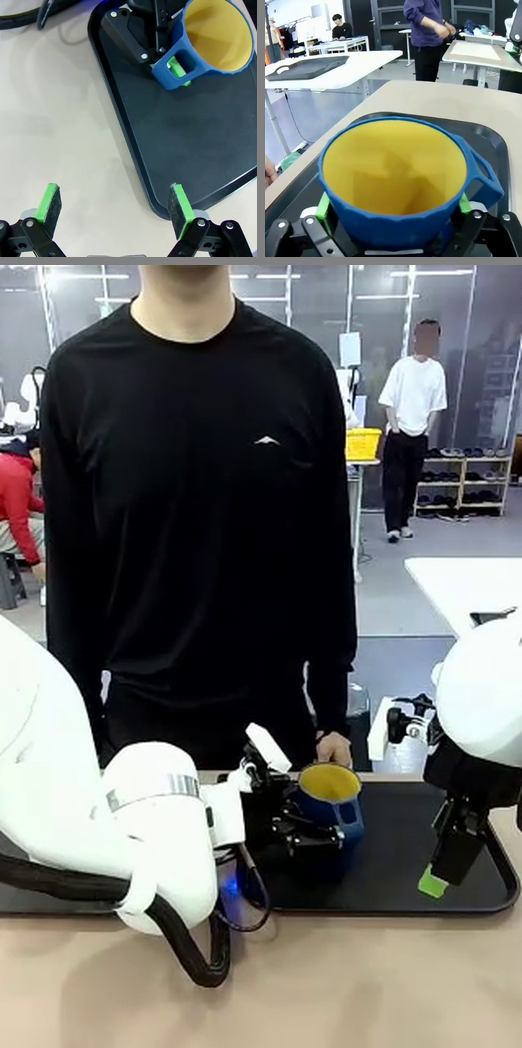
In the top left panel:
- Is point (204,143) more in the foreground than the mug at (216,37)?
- nope
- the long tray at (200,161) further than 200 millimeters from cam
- yep
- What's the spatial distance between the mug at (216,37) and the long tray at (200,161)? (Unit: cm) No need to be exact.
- 18 centimeters
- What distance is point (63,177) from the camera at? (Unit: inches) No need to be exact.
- 10 inches
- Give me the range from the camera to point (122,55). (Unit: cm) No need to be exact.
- 25 centimeters
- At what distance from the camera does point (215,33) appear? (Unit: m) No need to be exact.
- 0.19 meters
